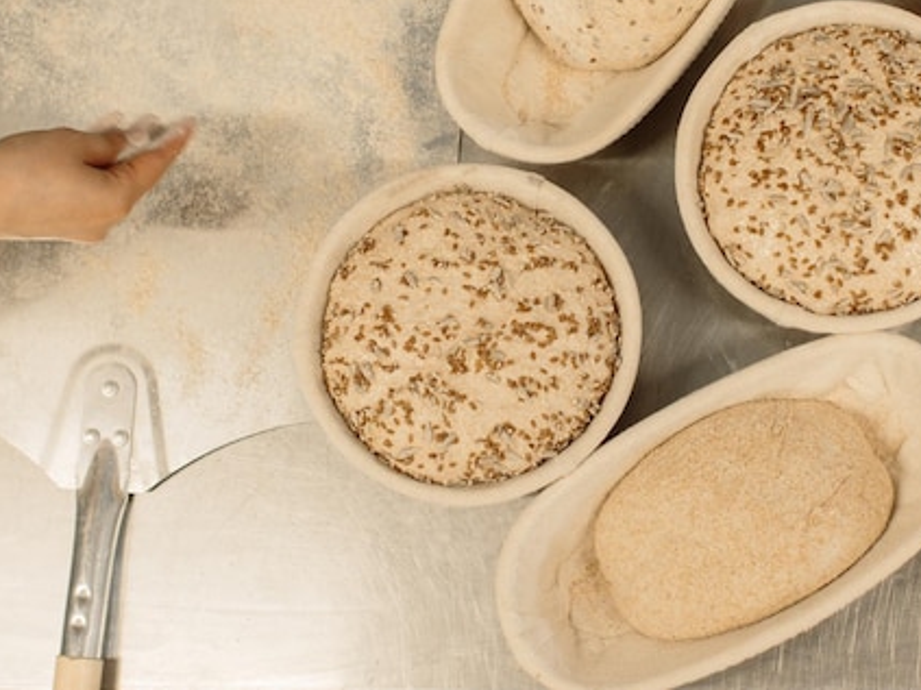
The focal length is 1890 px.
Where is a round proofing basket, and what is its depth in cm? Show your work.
Location: (412, 194)
Edges: (303, 390), (625, 260)
Size in the image = sqrt((625 - 303)^2 + (390 - 260)^2) = 347 px
Real size: about 22.0 cm
Distance from the camera = focal length * real size / size in the image = 1890 * 22.0 / 347 = 119.8 cm
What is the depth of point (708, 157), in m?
1.207
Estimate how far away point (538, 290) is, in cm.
117.3
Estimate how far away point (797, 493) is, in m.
1.166
